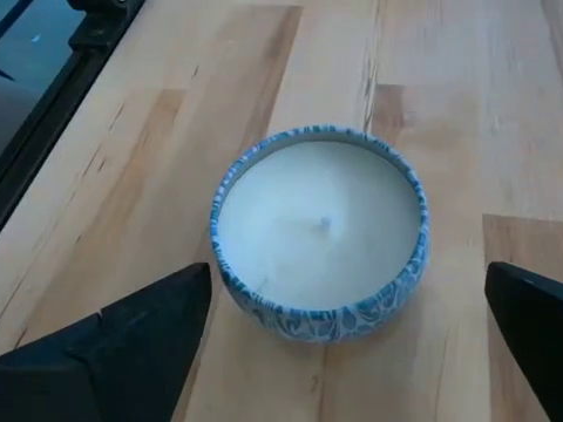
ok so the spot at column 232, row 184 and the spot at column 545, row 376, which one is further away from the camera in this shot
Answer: The spot at column 232, row 184.
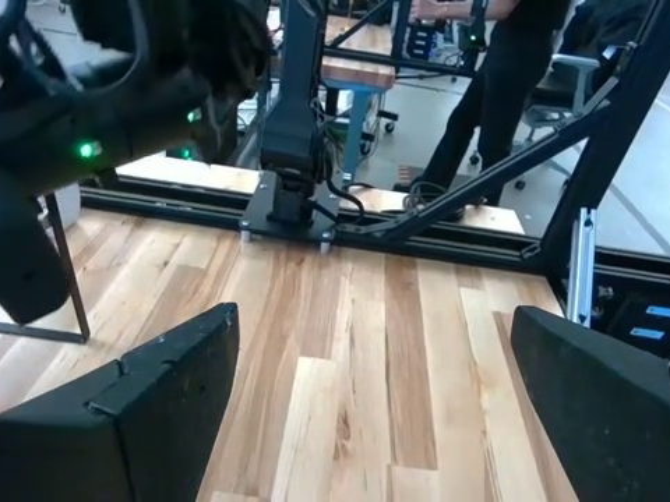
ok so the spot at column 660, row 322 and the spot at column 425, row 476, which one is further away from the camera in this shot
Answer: The spot at column 660, row 322.
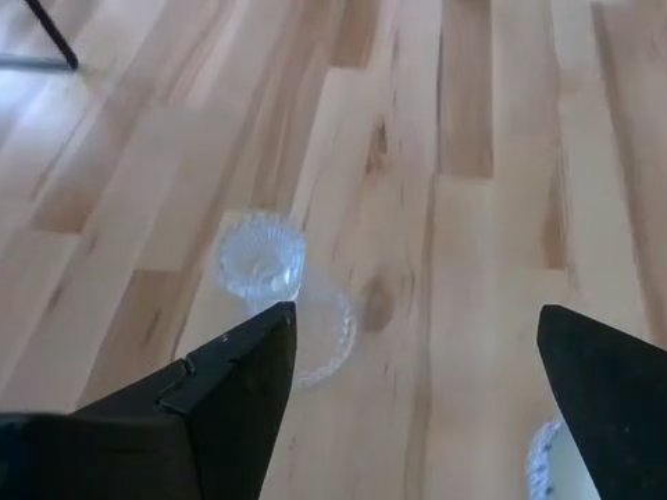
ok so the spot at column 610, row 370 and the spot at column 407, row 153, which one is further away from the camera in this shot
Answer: The spot at column 407, row 153.
